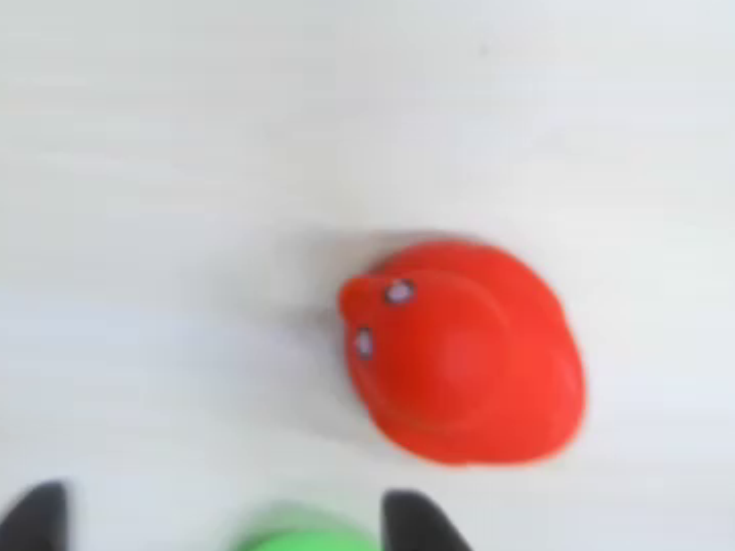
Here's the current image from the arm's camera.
<question>Report the depth value at the spot at pixel 719,259.</question>
<answer>around 8.2 inches</answer>
<question>The spot at pixel 207,13 is how far from the camera?</question>
<answer>around 7.4 inches</answer>
<question>20 inches — is the spot at pixel 557,517 closer than that to the camera? True or false?</question>
<answer>true</answer>
<question>Estimate the camera's range to the spot at pixel 713,62.</question>
<answer>around 8.1 inches</answer>
<question>How far from the spot at pixel 482,156 is the spot at pixel 713,62?</question>
<answer>around 2.5 inches</answer>
